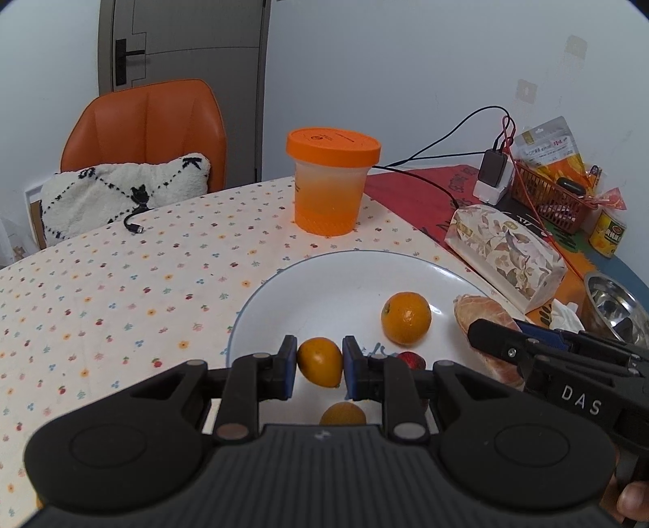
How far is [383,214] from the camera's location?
39.2 centimetres

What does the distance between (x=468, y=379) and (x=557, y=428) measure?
36 mm

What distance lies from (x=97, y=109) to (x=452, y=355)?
3.085 ft

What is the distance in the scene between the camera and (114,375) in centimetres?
17.6

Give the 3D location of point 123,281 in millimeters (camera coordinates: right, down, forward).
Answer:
(-198, 10, 253)

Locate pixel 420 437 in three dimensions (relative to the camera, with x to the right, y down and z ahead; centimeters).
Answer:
(2.2, 3.7, 5.7)

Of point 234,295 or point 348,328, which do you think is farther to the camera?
point 234,295

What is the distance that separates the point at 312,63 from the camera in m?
1.104

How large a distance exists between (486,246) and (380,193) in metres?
0.206

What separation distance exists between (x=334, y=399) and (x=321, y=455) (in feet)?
0.450

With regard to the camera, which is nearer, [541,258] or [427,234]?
[541,258]

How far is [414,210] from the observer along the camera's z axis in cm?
42.4

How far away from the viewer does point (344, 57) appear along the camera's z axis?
0.959 metres

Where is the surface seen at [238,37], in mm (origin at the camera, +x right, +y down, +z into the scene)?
(-440, -1229, 1197)

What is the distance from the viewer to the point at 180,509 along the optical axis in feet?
0.116

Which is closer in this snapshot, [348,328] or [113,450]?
[113,450]

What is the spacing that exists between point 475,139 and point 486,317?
742 millimetres

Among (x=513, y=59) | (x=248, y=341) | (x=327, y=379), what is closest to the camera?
(x=327, y=379)

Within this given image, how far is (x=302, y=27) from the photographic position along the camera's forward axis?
1.050 meters

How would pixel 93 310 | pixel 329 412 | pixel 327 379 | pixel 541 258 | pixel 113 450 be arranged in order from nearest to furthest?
pixel 113 450 < pixel 327 379 < pixel 329 412 < pixel 93 310 < pixel 541 258

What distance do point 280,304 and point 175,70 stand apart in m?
1.528

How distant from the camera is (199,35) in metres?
1.069

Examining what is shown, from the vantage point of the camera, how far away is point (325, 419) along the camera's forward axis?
15.3 centimetres
